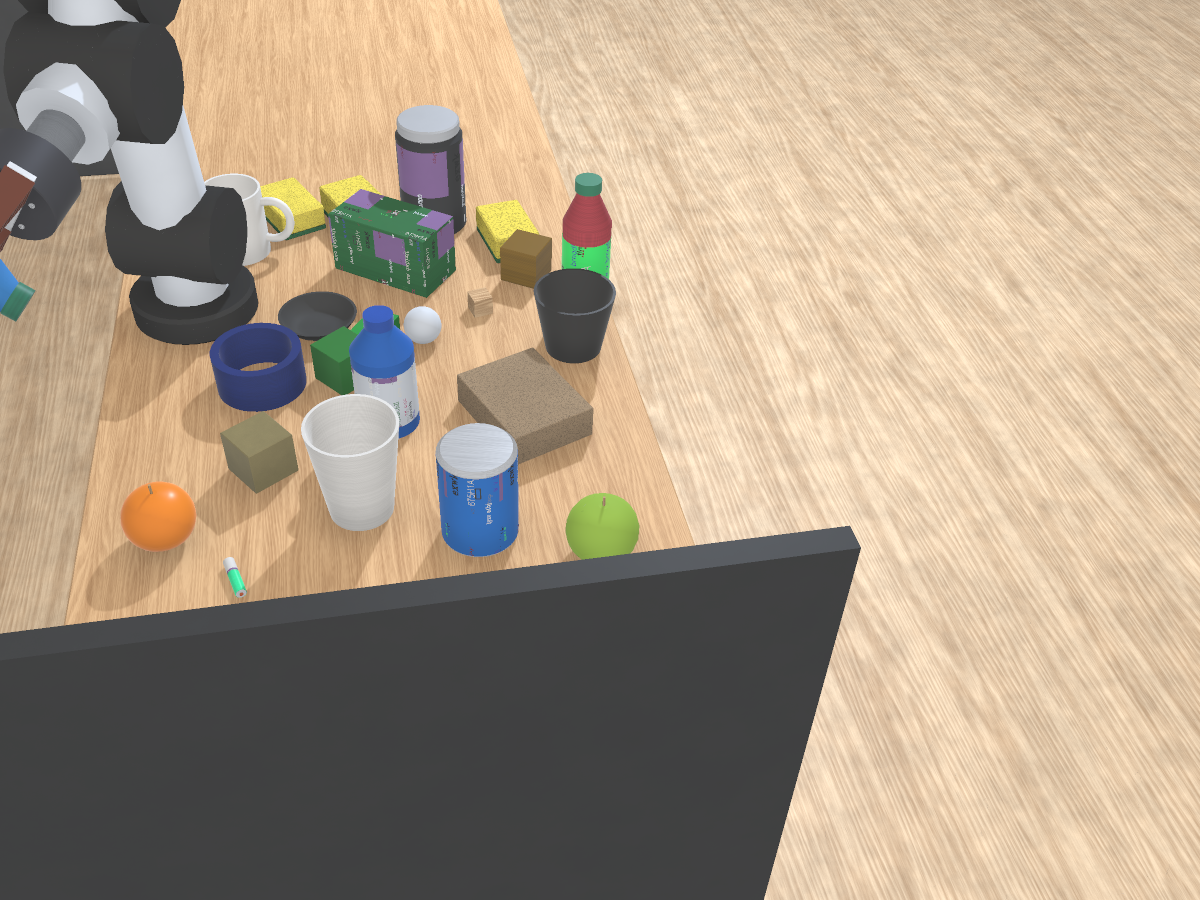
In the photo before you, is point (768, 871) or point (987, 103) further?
point (987, 103)

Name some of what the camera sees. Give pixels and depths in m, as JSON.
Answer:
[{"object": "cube", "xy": [480, 302], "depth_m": 1.369}, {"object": "box", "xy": [526, 403], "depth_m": 1.208}]

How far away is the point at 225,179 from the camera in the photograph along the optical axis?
1435mm

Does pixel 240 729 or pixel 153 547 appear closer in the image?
pixel 240 729

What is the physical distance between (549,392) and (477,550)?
8.50 inches

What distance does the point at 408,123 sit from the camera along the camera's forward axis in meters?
1.418

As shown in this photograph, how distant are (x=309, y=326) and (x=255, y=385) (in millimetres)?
154

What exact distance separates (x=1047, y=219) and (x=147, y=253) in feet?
7.678

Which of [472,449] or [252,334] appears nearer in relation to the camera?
[472,449]

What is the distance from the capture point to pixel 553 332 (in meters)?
1.292

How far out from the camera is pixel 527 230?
4.804 ft

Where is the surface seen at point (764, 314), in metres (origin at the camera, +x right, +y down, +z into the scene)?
(0.363, -0.299, 2.561)

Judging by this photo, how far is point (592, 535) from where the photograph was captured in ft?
3.456

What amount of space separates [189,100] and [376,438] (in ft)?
3.037

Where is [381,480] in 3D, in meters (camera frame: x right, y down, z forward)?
(-0.203, 0.028, 1.077)

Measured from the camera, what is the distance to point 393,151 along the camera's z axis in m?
1.673

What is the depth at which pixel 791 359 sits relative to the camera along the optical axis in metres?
2.443

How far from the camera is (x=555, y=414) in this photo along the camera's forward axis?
1197 millimetres
